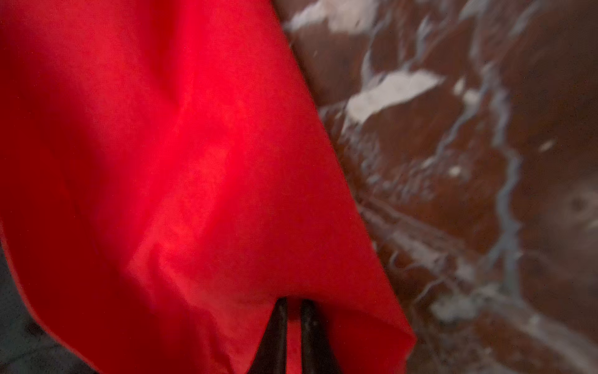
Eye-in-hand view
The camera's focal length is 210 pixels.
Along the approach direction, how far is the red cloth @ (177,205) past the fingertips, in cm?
2.3 centimeters from the fingertips.
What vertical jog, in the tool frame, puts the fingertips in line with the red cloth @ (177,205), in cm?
You'd move 3.7 centimeters up.
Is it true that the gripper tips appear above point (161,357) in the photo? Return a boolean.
True.
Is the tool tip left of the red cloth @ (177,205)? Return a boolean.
False
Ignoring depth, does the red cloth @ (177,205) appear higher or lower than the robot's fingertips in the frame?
In the frame, the red cloth @ (177,205) appears higher than the robot's fingertips.
